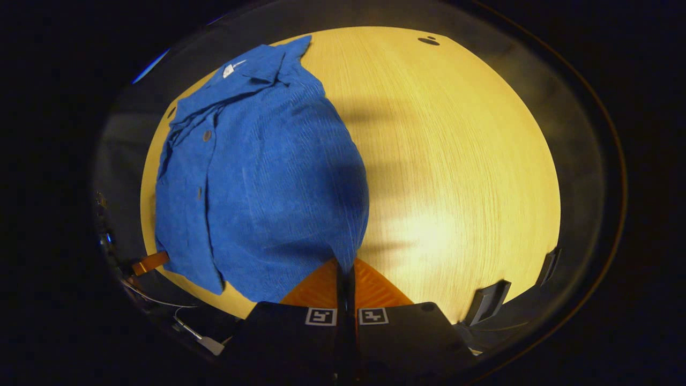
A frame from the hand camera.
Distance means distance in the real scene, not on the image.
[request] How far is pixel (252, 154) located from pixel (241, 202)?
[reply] About 6.6 centimeters
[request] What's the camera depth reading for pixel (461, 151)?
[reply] About 15.7 centimeters
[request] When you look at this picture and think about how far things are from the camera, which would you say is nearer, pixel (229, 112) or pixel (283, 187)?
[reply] Pixel (283, 187)
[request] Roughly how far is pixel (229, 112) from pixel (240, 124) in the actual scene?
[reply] About 5.3 centimeters
